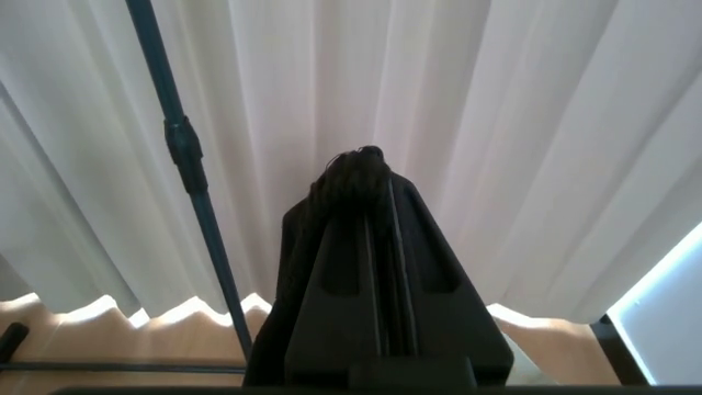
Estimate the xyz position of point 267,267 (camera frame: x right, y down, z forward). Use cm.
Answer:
(-22.6, 19.1, 98.3)

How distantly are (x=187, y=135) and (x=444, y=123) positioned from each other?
466 millimetres

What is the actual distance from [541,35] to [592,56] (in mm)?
101

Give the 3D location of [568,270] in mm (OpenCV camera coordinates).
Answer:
(610, 202, 983)

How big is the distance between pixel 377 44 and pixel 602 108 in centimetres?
43.6

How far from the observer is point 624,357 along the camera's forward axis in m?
1.034

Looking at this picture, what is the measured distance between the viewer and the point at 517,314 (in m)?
1.172

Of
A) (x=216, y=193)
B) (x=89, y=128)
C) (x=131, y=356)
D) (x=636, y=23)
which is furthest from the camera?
(x=131, y=356)

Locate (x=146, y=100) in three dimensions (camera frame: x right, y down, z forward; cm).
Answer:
(-36.6, -17.6, 63.8)

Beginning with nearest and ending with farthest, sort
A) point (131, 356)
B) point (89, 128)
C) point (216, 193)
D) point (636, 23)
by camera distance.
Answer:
1. point (636, 23)
2. point (89, 128)
3. point (216, 193)
4. point (131, 356)

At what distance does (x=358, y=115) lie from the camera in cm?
67.1

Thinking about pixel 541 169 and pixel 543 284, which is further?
pixel 543 284

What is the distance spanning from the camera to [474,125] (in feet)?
2.226

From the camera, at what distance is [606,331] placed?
1110 millimetres

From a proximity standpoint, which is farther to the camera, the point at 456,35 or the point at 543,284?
the point at 543,284

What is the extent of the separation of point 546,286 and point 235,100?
98.4 cm

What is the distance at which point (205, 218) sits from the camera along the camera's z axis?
47.3 centimetres

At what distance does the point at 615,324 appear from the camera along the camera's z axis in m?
1.075

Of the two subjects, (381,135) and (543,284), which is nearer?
(381,135)

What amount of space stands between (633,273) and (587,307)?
0.191 metres

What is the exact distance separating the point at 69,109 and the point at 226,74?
31.1 cm

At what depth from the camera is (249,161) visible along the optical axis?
723 mm

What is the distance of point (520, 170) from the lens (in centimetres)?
75.7
